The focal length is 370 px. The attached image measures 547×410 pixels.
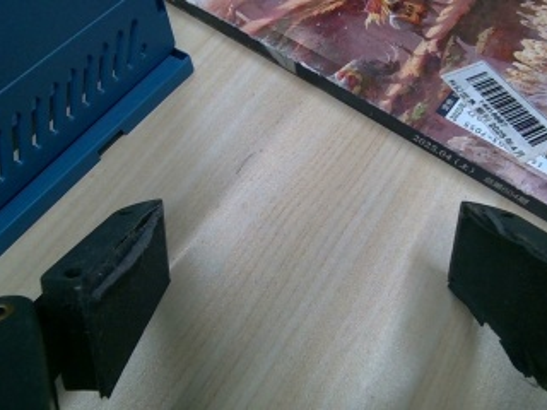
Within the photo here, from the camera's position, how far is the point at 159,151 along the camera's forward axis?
12.3 cm

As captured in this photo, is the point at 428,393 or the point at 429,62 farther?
the point at 429,62

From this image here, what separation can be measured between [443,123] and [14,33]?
0.123 meters

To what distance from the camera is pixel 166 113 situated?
130mm

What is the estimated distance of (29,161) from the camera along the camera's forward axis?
10.8 centimetres

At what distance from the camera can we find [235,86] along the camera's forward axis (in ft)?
0.447

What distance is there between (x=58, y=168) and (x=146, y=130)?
0.029 metres

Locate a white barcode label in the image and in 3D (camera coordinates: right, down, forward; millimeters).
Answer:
[510, 111], at (80, -32, 124)

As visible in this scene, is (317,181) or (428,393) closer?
(428,393)

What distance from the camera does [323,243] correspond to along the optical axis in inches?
4.18

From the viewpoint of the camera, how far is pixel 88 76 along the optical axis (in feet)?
0.367

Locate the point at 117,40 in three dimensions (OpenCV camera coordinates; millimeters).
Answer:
(-49, -51, 116)

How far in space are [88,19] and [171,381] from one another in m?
0.099

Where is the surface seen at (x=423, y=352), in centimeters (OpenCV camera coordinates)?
(3.7, 3.7, 9.2)

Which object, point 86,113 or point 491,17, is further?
point 491,17

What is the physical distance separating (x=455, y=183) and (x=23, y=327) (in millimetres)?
115

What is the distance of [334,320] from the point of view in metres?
0.096

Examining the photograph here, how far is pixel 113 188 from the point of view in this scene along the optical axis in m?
0.116
